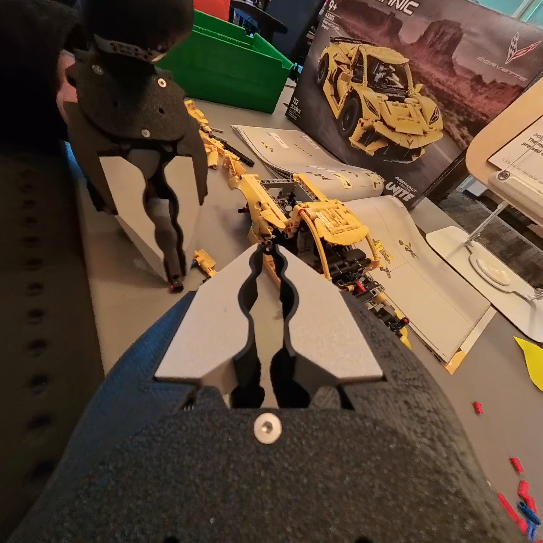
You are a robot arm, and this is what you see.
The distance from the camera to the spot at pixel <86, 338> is 5.9 inches.
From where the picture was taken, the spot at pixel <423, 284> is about 13.0 inches away.
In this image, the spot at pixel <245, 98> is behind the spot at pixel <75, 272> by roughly 13.3 inches.
